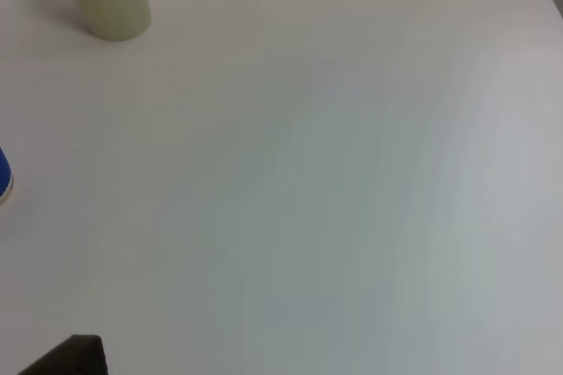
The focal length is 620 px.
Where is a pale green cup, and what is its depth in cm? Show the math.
Position in the image: (114, 10)
Edge pixels: (83, 13), (149, 13)
Apparent span = 149 - 83 = 66 px
Actual span ≈ 5.2 cm
Depth = focal length × actual span / apparent span = 620 × 5.2 / 66 = 48.8 cm
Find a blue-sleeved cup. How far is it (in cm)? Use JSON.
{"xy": [5, 172], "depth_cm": 39.6}
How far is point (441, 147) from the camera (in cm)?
45.4
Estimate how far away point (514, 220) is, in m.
0.413
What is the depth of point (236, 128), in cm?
46.0
